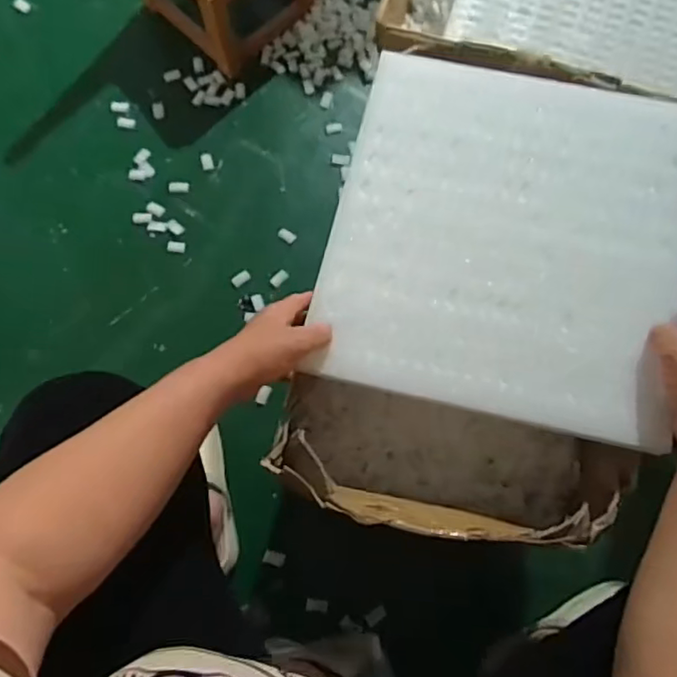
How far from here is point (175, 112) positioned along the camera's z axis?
43.75 inches

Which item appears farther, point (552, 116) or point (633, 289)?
point (552, 116)

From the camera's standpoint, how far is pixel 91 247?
1.03m

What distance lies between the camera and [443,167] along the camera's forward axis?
57.7cm

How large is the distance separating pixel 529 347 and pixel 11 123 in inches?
40.71

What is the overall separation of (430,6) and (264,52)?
0.40m

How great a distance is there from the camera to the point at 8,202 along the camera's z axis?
1063 millimetres

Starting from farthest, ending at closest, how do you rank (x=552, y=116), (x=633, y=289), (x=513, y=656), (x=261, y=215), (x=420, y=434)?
(x=261, y=215), (x=513, y=656), (x=420, y=434), (x=552, y=116), (x=633, y=289)

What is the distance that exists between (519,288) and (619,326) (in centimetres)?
9.1

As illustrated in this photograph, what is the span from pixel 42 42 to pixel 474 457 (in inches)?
43.39

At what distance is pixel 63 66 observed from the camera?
45.15 inches

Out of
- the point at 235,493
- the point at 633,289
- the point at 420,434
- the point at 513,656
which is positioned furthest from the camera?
the point at 235,493

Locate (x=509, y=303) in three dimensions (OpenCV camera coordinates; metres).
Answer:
(0.155, -0.031, 0.537)

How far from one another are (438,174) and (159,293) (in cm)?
58.7

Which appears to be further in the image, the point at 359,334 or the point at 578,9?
the point at 578,9

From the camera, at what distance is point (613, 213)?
1.796ft

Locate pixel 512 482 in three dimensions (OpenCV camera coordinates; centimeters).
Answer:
(19.1, 15.8, 64.8)

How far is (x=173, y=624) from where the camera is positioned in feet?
1.65

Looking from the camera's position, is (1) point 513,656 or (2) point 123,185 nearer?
(1) point 513,656

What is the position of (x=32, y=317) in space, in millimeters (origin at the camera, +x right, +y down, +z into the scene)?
(-495, -34, 1009)

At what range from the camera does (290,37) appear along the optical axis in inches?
44.96

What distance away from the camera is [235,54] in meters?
1.14

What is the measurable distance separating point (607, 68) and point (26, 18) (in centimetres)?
104.8
